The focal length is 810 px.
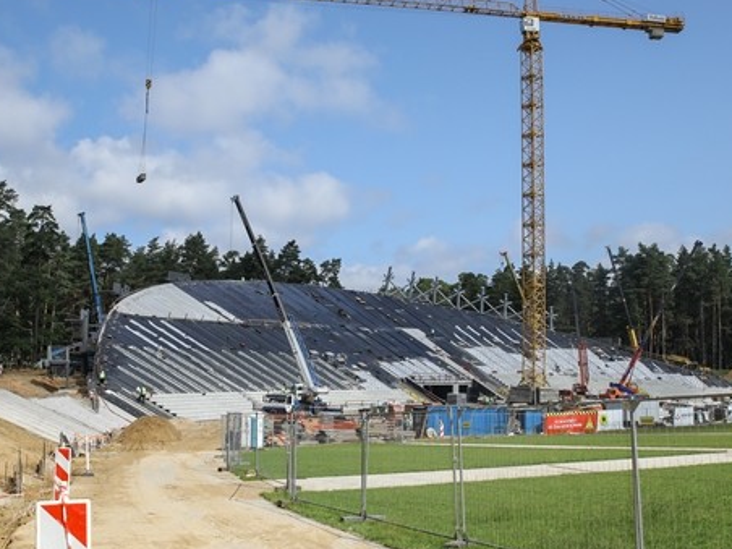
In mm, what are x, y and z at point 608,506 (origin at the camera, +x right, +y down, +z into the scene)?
(4101, 3936, 13731)

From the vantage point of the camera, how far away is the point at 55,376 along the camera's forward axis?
68.1 metres

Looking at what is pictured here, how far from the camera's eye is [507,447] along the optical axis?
34.7 meters

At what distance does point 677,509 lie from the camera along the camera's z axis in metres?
12.6

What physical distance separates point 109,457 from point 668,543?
31.5 meters

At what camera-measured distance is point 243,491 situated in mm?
21632

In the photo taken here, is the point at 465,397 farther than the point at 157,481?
Yes

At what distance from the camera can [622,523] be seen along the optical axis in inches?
465

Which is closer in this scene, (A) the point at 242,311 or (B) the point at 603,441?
(B) the point at 603,441

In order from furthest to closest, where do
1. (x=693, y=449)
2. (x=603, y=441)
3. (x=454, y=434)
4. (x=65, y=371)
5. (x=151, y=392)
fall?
(x=65, y=371)
(x=151, y=392)
(x=603, y=441)
(x=454, y=434)
(x=693, y=449)

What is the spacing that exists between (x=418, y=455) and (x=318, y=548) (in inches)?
832

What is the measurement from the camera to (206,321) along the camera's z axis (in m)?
71.5

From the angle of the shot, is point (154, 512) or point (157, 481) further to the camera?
point (157, 481)

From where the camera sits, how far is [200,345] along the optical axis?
6583cm

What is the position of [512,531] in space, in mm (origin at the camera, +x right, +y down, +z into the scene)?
(2255, 3975, 12418)

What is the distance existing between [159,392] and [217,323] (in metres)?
16.4

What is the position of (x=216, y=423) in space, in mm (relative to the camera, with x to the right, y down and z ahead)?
(-9516, 9476, 50877)

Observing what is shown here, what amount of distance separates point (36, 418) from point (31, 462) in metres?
12.4

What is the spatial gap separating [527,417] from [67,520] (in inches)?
1771

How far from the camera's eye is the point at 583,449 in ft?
94.6

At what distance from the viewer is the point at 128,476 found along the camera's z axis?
26.9 meters

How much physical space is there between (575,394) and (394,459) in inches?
1896

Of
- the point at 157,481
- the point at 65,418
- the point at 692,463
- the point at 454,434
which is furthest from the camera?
the point at 65,418
